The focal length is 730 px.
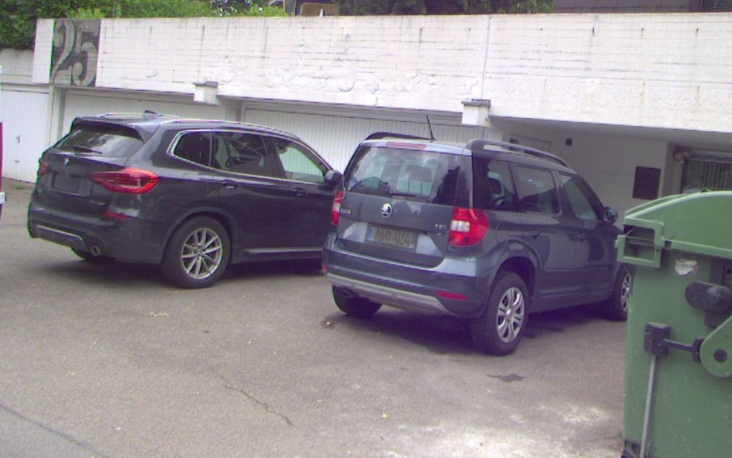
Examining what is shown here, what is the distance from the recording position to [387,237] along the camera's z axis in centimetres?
601

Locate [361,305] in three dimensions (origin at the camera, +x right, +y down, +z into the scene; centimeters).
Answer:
(-2, 67, 684)

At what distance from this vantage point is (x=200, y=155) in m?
7.53

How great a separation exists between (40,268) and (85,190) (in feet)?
4.12

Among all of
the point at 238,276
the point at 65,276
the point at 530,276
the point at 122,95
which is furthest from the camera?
the point at 122,95

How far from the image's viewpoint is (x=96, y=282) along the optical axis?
7.51m

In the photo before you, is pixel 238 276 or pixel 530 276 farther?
pixel 238 276

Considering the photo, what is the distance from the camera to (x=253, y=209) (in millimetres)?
7930

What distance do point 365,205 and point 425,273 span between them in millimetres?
934

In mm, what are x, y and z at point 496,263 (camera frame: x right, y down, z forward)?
(1028, 261, 5692)

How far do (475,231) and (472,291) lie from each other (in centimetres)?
44

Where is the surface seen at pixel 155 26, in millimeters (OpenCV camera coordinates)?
(-3839, -3617, 13984)

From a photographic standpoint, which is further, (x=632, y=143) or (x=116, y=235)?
(x=632, y=143)

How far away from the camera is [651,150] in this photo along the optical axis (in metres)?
10.6

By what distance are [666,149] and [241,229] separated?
639 cm

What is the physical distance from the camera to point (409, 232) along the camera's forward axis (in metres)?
5.83

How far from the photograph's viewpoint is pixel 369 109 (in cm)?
1144

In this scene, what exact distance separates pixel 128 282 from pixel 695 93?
647 centimetres

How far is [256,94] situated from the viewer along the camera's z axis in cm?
1241

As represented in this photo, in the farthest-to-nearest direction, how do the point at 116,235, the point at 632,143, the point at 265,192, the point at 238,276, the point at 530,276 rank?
the point at 632,143, the point at 238,276, the point at 265,192, the point at 116,235, the point at 530,276

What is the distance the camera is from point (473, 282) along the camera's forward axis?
5.58 metres

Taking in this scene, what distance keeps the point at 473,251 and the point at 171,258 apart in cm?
317
